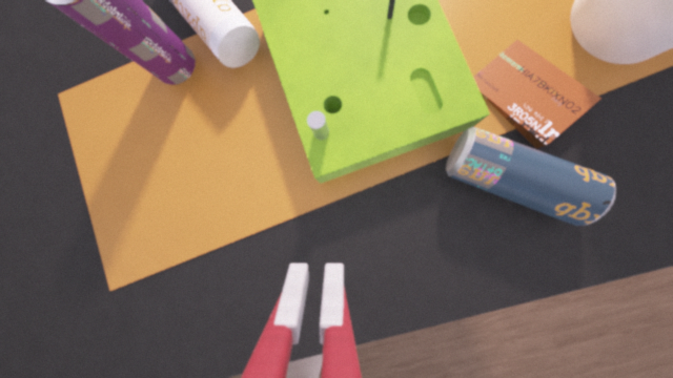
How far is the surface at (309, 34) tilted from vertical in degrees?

90 degrees

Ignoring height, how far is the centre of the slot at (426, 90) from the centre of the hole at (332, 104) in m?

0.094 metres

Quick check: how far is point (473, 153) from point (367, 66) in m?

0.136 metres

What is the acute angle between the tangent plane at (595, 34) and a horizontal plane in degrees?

85 degrees

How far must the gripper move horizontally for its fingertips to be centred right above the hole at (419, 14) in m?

0.242 metres

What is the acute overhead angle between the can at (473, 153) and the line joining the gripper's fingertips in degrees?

23 degrees

